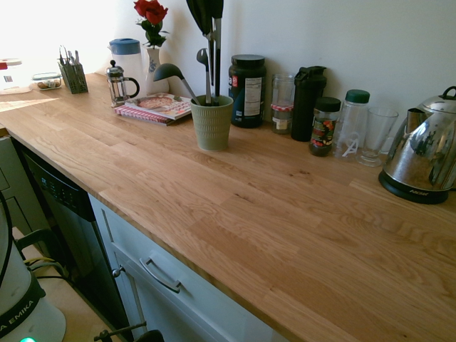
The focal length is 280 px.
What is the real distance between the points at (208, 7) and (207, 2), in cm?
1.2
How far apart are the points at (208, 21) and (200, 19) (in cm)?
1.9
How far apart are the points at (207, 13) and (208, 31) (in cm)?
4.4
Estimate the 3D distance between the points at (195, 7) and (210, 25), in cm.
5.6
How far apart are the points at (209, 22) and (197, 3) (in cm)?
5.4
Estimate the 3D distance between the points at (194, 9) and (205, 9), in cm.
2.8
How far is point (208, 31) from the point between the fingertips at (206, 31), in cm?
1.1
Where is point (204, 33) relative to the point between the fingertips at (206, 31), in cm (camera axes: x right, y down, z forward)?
-0.7, 0.6, -0.6
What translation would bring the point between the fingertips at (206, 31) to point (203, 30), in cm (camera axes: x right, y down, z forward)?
-0.8, 0.4, -1.1
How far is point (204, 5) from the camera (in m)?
0.634
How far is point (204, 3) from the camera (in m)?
0.633
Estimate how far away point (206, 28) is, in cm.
68.3
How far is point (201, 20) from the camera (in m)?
0.669
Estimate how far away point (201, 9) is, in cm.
64.6
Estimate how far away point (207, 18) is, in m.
0.669
